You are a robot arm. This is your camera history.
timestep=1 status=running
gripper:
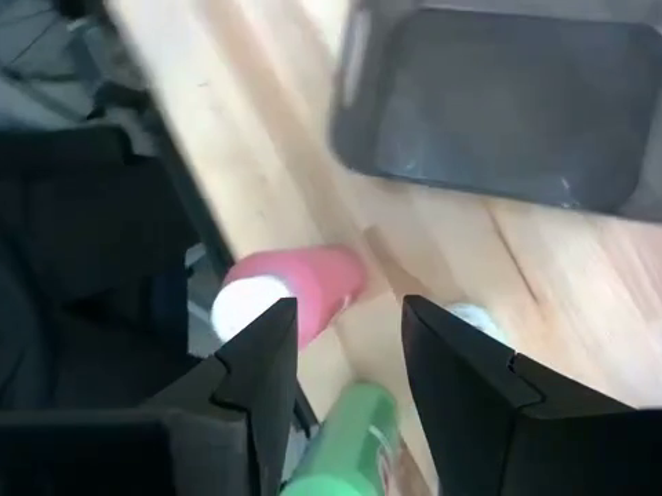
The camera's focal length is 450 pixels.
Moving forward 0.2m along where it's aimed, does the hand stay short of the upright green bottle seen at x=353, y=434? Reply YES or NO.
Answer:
NO
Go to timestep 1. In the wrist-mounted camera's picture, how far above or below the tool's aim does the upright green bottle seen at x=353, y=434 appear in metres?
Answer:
Down: 0.128m
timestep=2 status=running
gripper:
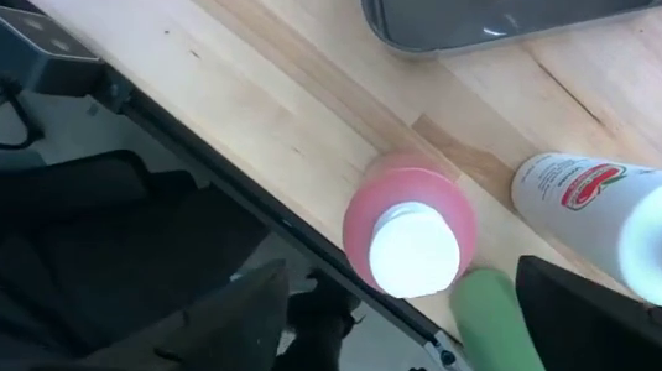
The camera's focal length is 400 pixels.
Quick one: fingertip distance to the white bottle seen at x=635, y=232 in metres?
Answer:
0.089m
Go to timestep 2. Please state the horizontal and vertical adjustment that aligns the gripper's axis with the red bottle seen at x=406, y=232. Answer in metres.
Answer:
Left: 0.001m, up: 0.008m
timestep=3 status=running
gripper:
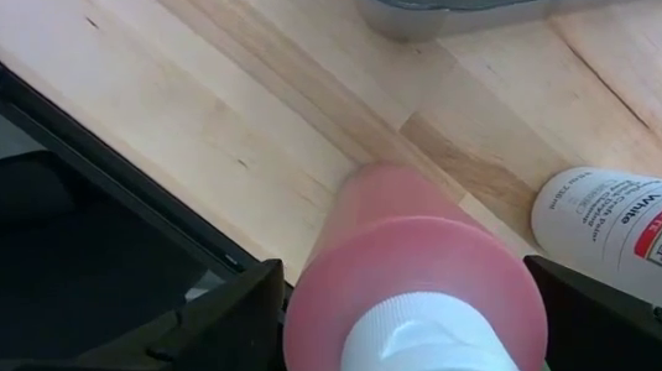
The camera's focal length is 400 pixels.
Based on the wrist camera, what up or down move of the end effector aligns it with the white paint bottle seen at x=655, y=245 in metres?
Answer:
Up: 0.005m
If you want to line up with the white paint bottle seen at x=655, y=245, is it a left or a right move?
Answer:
Right
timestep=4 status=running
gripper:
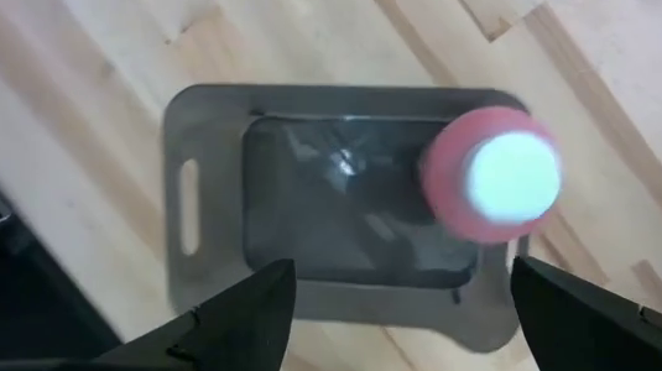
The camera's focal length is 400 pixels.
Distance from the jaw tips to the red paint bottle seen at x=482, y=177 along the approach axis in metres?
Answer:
0.028m
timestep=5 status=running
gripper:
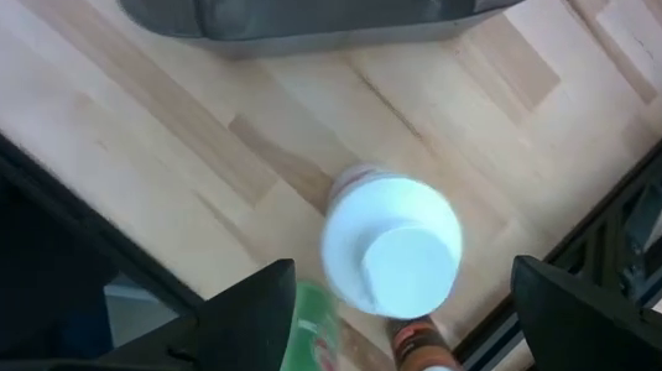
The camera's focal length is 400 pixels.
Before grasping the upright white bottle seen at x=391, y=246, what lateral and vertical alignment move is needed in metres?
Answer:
Left: 0.006m, up: 0.008m
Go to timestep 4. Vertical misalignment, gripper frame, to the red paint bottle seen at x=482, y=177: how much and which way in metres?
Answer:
Up: 0.022m
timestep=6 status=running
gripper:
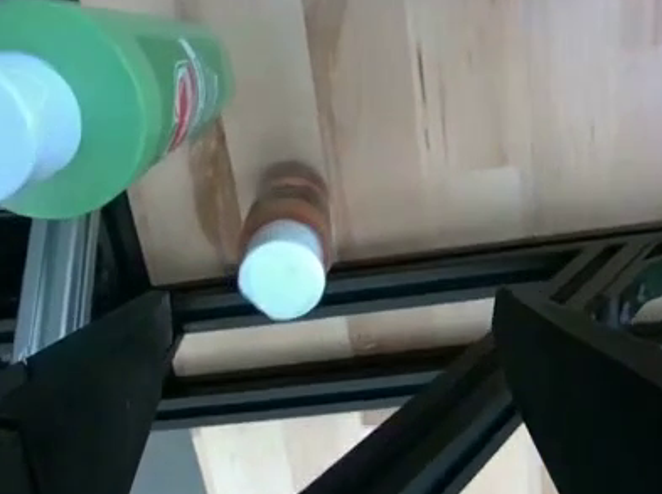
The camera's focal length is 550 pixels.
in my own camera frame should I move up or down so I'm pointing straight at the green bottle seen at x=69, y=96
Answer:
Up
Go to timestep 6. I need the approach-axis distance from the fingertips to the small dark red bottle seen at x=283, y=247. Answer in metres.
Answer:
0.058m
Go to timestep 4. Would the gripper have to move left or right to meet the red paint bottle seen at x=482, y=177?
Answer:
Right
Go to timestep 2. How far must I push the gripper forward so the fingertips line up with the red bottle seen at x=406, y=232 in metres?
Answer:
0.014m
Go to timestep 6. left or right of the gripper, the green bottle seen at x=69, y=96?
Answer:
Left
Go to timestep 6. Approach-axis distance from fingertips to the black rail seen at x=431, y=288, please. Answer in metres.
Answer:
0.138m
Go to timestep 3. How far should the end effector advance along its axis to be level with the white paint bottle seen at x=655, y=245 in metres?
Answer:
0.013m
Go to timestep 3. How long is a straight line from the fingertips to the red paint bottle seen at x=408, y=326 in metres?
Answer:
0.051m
